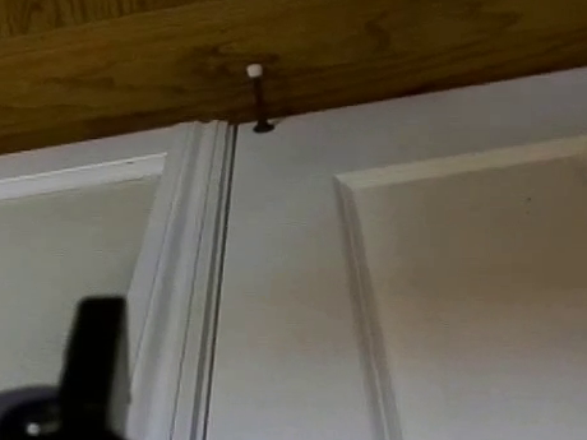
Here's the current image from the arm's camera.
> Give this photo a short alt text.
White-tipped doorstop on a white panelled door
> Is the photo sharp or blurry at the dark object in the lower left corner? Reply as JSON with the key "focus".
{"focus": "blurry"}
> Which object, pixel (433, 333) or pixel (112, 72), has more distance to the camera? Answer in a sentence.
I think pixel (112, 72).
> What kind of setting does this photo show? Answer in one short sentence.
It shows an indoor spot where a white panelled surface meets a brown wood-grain one.
> Which of pixel (260, 38) or pixel (240, 299) is the shorter distance from the camera? Answer in a sentence.
Pixel (240, 299) is closer.
> Which lies at the greater depth: pixel (415, 334) or the small door stop at (259, 103)? Answer in a sentence.
I'd go with the small door stop at (259, 103).
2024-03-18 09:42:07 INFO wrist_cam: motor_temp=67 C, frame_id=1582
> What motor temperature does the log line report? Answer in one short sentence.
The log line reports a motor temperature of 67 C.
> Give the depth of pixel (218, 119) relative to the camera. Tell me briefly.
116.2 centimetres from the camera.
